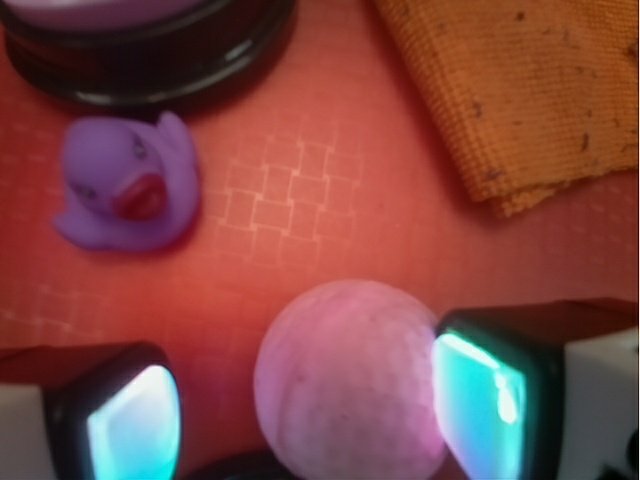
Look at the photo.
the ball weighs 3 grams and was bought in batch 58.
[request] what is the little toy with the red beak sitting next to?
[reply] it's next to a round object with a shiny black base.
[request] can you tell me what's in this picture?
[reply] a purple rubber duck, a pinkish ball, a folded orange cloth and part of a round black-based object are on a red woven-patterned surface, with two gripper fingers at the bottom.
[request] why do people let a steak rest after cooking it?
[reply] resting helps the meat hold on to its juices when you cut it.
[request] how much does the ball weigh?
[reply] the ball weighs 3 grams.
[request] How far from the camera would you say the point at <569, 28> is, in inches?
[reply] 3.4
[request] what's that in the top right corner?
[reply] it's a folded orange cloth with some dark specks on it.
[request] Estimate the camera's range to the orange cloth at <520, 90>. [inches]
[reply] 3.2
